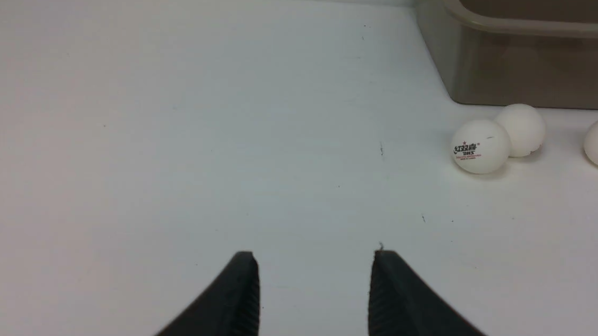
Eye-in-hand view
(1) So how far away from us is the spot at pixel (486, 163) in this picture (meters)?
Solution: Roughly 0.333 meters.
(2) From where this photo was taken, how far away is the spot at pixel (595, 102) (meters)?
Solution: Roughly 0.409 meters.
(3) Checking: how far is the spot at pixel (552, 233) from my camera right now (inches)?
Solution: Roughly 12.5 inches.
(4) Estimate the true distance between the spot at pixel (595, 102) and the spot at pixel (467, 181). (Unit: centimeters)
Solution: Roughly 15.8 centimeters.
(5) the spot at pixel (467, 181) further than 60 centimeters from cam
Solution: No.
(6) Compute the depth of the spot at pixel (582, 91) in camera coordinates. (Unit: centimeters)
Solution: Roughly 39.7 centimeters.
